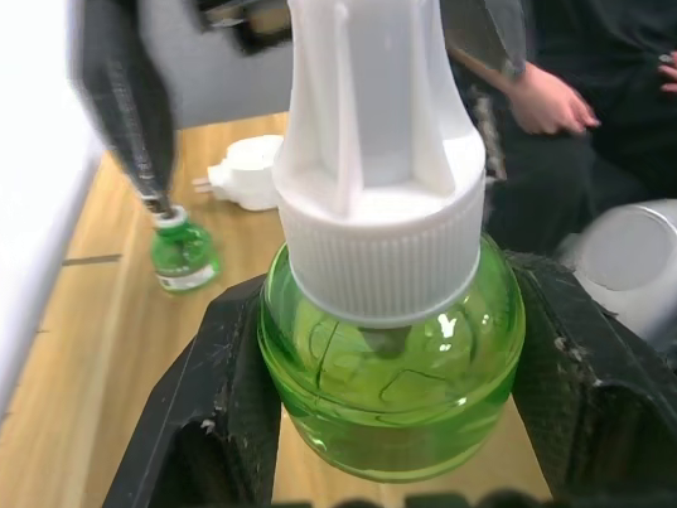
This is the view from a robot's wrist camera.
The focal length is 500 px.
**Question:** The smaller green bottle at pixel (x=183, y=257) or the mosquito repellent heater at pixel (x=245, y=174): which one is nearer the camera?
**Answer:** smaller green bottle

**Question:** What is the distance between the camera and pixel (x=33, y=439) (cm)? Just the number.
**Answer:** 26.2

**Question:** pixel (x=589, y=266) further from lens than pixel (x=352, y=465)
Answer yes or no.
**Answer:** Yes

**Question:** I want to know how far pixel (x=246, y=201) is from the camera. Report lengths in cm. Just the number.
**Answer:** 38.9

**Question:** What's the depth to pixel (x=599, y=450) (cm)? Just the number.
**Answer:** 6.4

